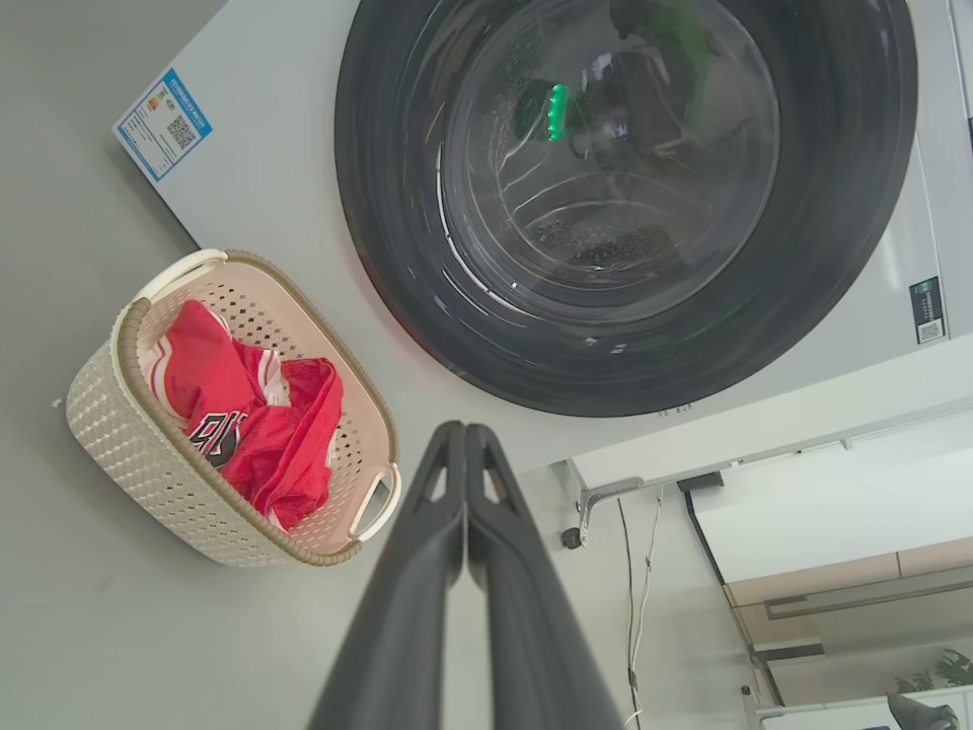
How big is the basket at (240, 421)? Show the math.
True size ≈ 27.6 cm
Edges: (129, 305), (359, 547)
Size in the image = √((359 - 129)² + (547 - 305)²) = 334 px
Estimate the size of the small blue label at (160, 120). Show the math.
True size ≈ 7.2 cm
Edges: (141, 100), (189, 151)
Size in the image = √((189 - 141)² + (151 - 100)²) = 70 px
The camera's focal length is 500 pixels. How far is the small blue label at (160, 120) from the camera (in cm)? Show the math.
Distance from the camera = focal length × true size / size in the image = 500 × 7.2 / 70 = 51.4 cm
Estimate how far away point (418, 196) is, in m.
0.491
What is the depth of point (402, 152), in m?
0.473
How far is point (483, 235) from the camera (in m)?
0.521
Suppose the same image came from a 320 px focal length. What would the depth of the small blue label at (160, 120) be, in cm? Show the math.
Distance from the camera = focal length × true size / size in the image = 320 × 7.2 / 70 = 32.9 cm
